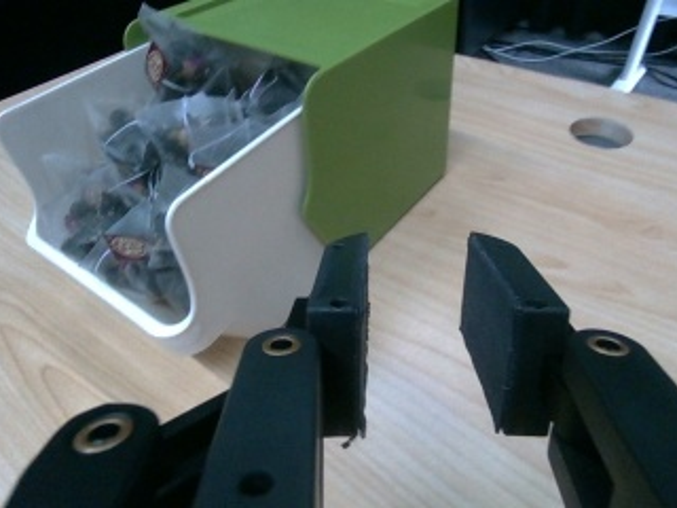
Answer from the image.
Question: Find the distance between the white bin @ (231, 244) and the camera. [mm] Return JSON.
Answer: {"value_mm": 198}

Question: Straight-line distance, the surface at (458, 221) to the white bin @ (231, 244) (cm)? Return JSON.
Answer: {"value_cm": 17.1}

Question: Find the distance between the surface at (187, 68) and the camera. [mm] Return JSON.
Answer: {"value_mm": 245}

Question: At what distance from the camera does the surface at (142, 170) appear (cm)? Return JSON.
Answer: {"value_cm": 22.7}

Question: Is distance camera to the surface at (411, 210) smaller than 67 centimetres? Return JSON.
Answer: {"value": true}

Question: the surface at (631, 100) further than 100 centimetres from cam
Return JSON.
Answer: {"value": false}

